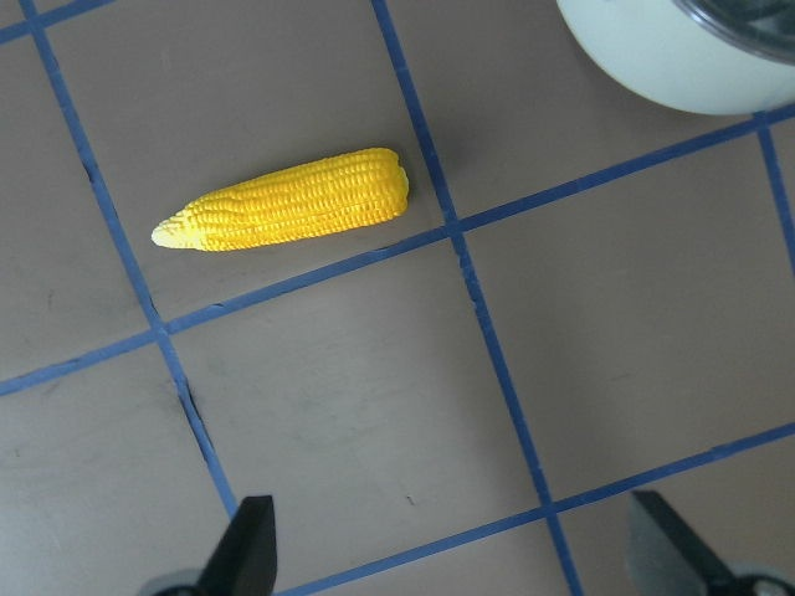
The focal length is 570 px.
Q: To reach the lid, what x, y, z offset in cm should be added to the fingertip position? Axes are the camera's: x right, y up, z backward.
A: 16.5, 19.5, -13.3
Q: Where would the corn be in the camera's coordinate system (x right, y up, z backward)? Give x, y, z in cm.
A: -3.1, 7.2, -38.3
